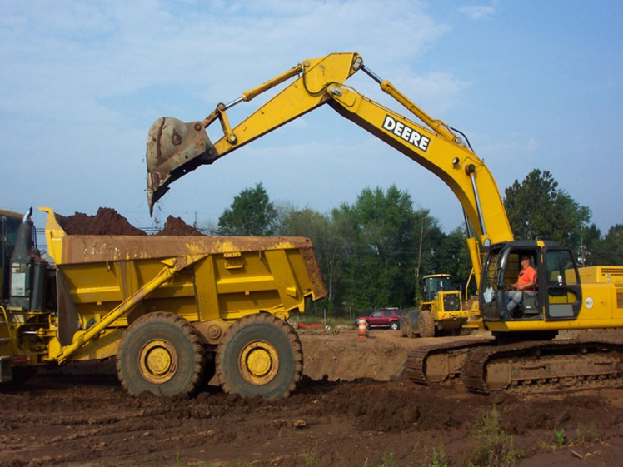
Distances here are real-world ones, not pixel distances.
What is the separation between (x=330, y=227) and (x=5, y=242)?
5103cm

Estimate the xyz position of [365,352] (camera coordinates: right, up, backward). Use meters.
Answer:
(1.40, -3.11, -17.18)

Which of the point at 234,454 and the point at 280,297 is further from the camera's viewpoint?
the point at 280,297

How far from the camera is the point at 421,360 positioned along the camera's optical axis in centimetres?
1075

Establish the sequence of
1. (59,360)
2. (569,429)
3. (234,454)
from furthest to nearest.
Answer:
(59,360)
(569,429)
(234,454)

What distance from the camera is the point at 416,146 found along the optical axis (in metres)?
11.1

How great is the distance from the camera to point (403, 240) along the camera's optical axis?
65684 millimetres

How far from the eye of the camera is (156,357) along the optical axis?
29.8ft

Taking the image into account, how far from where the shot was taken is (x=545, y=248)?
1051cm

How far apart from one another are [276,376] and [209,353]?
3.51ft

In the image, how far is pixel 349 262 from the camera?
192 ft

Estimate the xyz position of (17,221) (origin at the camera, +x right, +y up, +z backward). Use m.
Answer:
(-4.76, 0.20, -10.61)

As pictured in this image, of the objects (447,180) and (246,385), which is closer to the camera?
(246,385)

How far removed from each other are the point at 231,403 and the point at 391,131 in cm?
514

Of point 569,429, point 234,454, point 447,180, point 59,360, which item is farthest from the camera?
point 447,180

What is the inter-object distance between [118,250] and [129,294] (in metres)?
0.65

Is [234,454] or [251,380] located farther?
[251,380]

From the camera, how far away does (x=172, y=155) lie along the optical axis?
32.2 feet

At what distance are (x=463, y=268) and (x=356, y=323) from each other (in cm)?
2314

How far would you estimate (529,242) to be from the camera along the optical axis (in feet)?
34.4

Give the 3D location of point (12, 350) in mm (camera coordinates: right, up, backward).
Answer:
(-4331, -1703, -9519)

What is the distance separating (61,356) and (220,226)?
43803 millimetres

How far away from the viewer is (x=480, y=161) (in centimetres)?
1121
